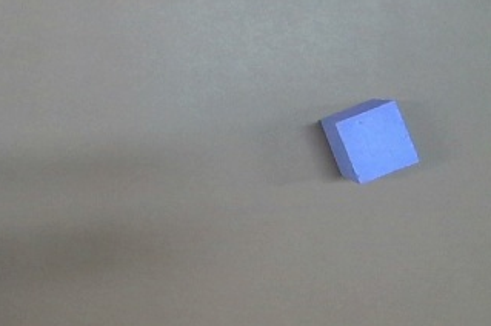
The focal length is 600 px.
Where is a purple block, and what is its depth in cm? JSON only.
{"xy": [368, 133], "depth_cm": 53.7}
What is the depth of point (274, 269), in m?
0.609
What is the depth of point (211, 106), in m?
0.595
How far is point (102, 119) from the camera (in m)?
0.598
